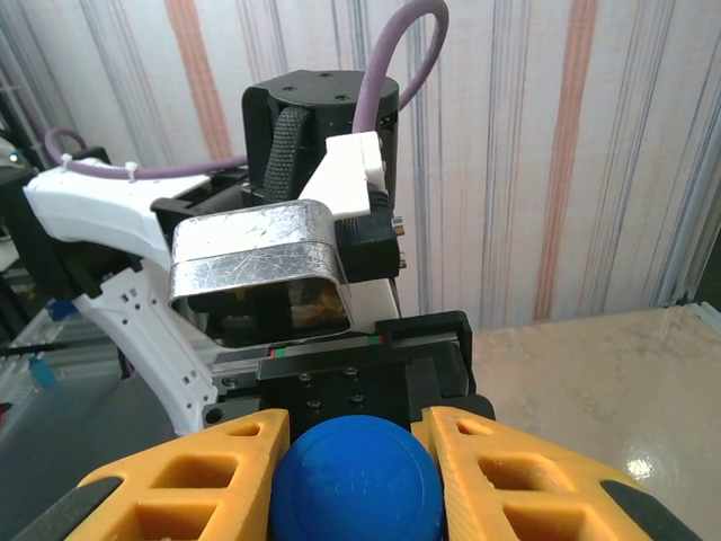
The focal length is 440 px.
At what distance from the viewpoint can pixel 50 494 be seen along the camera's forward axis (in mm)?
606

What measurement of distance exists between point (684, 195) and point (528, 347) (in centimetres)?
36.3

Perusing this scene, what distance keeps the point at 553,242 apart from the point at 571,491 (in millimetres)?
782

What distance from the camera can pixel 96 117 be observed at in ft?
2.07

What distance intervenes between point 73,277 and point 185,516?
405mm

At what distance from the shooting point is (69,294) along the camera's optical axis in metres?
0.40

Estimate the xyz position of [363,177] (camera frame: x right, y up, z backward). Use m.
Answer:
(0.001, 0.025, -0.121)

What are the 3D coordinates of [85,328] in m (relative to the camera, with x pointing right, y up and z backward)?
(-0.571, -0.127, -0.922)

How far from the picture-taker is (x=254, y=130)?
0.20 metres

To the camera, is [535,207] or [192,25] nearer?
[192,25]

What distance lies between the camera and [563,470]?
0.214 ft

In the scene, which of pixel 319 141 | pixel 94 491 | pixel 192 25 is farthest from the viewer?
pixel 192 25

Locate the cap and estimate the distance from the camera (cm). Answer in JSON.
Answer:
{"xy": [355, 496], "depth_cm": 7.3}

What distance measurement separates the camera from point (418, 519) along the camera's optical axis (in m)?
0.07

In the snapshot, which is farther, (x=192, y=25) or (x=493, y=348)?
(x=493, y=348)

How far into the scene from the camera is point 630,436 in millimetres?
580

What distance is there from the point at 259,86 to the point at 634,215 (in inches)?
29.86

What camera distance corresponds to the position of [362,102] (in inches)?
6.34
